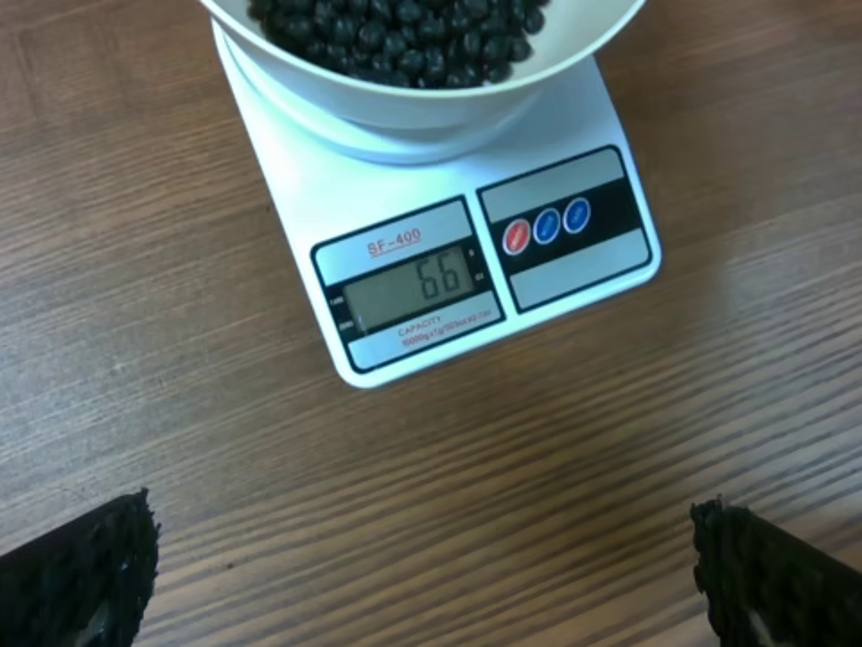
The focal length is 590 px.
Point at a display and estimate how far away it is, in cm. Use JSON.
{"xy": [428, 281], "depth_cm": 24.1}
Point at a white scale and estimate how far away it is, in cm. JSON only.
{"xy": [451, 250], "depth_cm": 24.2}
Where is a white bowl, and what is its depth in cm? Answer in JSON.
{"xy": [307, 78], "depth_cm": 16.2}
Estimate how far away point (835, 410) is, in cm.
28.5
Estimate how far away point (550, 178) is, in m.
0.25
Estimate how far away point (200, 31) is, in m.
0.25
